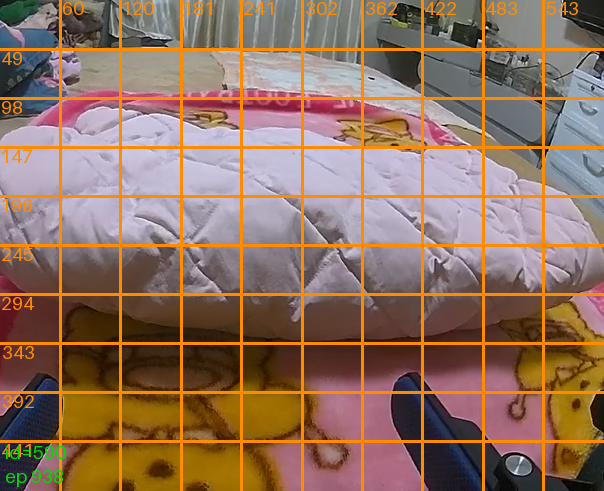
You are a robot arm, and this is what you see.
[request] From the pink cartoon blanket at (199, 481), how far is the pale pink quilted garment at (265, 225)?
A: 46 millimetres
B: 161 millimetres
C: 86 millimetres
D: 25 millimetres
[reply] B
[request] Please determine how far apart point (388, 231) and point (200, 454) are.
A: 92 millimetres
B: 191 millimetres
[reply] B
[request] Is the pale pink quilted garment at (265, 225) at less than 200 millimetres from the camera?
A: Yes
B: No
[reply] B
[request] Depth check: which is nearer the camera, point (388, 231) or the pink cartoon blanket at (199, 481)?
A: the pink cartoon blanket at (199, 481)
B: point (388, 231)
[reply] A
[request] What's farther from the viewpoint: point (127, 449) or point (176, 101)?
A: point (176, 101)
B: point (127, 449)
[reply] A
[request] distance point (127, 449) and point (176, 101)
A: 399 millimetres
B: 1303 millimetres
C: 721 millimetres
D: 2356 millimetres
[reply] C
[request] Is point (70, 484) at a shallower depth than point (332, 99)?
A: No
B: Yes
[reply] B
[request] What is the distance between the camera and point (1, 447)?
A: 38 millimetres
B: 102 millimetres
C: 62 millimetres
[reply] C
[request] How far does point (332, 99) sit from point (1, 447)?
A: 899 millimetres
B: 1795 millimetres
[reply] A
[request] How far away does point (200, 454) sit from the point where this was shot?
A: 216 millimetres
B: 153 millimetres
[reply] A
